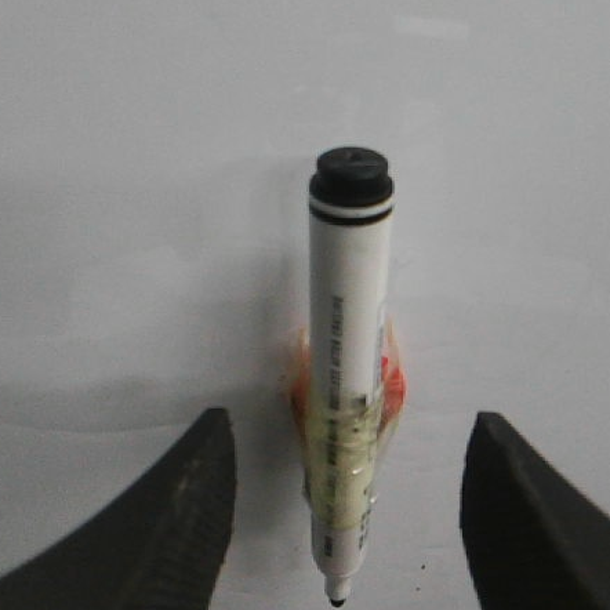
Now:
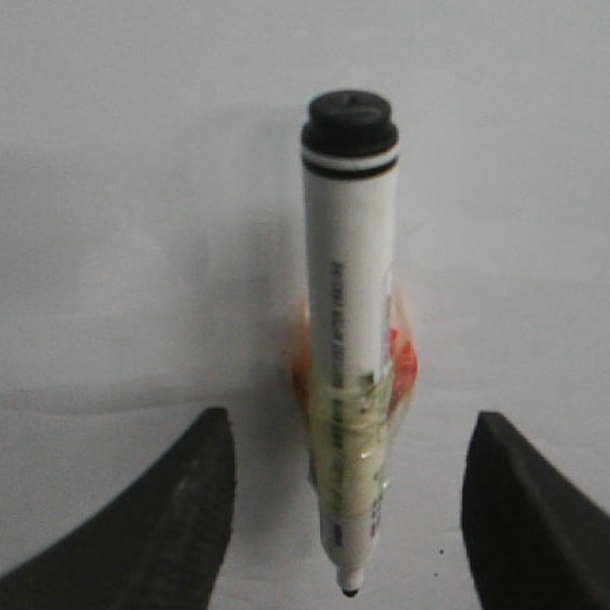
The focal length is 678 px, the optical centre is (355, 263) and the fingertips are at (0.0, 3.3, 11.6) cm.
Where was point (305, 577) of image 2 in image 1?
[294, 589]
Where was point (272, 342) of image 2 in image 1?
[271, 367]
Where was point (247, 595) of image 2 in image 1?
[237, 607]
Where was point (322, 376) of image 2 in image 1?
[319, 399]
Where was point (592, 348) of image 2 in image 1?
[573, 372]
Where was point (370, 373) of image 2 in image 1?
[363, 396]
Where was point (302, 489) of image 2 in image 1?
[295, 504]
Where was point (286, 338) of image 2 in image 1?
[285, 364]
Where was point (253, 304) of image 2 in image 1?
[253, 331]
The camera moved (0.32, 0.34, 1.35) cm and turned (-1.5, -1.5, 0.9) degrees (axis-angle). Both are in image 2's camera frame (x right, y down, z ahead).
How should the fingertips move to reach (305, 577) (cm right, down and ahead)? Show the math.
In image 1: (294, 589)
Lens distortion: small, but the parallax is too slight for a reliable depth
Depth by eye ≈ 20.5 cm
Right of the camera = (x - centre x) × depth / focal length = (305 - 355) × 20.5 / 678 = -1.5 cm
Down from the camera = (y - centre y) × depth / focal length = (577 - 263) × 20.5 / 678 = 9.5 cm
From the fingertips = (right, down, depth) - fingertips = (-1.5, 9.5, 20.5) - (0.0, 3.3, 11.6) = (-1.5, 6.2, 8.9) cm
Between the fingers? no
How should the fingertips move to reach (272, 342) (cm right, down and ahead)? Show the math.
In image 1: (271, 367)
Lens distortion: small
Corrected for the turn = (271, 367) rotated by (1.5, 1.5, -0.9) degrees = (291, 350)
Disparity in x = 291 - 272 = 19 px
Pixels from centre = 291 - 355 = -64 px
Depth = (focal length × move right - pixels from centre × move ahead) / disparity = (678 × 0.32 - (-64) × 1.35) / 19 = (216.96 - (-86.4)) / 19 = 303.36 / 19 = 16.0 cm
Right of the camera = (x - centre x) × depth / focal length = (272 - 355) × 16.0 / 678 = -2.0 cm
Down from the camera = (y - centre y) × depth / focal length = (342 - 263) × 16.0 / 678 = 1.9 cm
From the fingertips = (right, down, depth) - fingertips = (-2.0, 1.9, 16.0) - (0.0, 3.3, 11.6) = (-2.0, -1.4, 4.4) cm
Between the fingers? no
